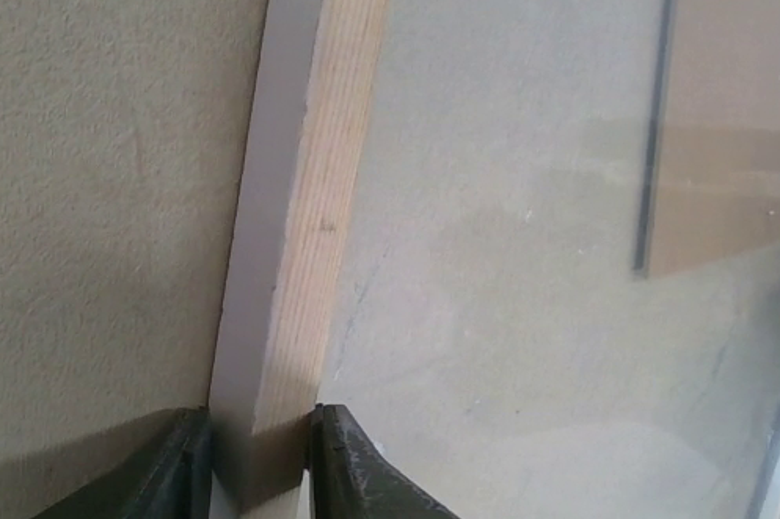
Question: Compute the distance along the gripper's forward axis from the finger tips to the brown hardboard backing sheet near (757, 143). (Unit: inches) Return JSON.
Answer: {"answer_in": 5.4}

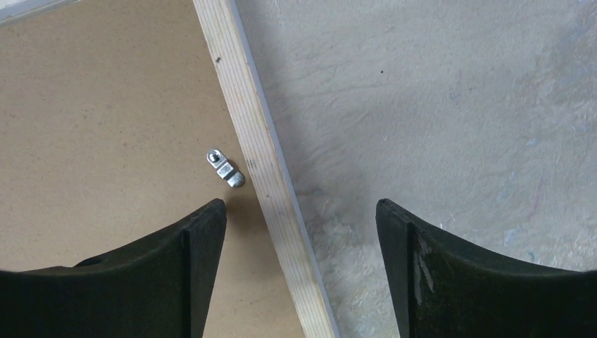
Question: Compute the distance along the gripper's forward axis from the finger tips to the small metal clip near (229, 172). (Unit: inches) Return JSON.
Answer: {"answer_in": 0.7}

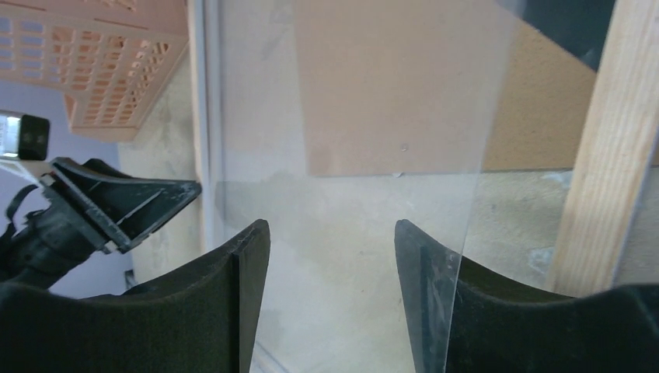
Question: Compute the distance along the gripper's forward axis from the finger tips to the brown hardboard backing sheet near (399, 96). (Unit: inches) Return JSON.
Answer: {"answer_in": 2.9}

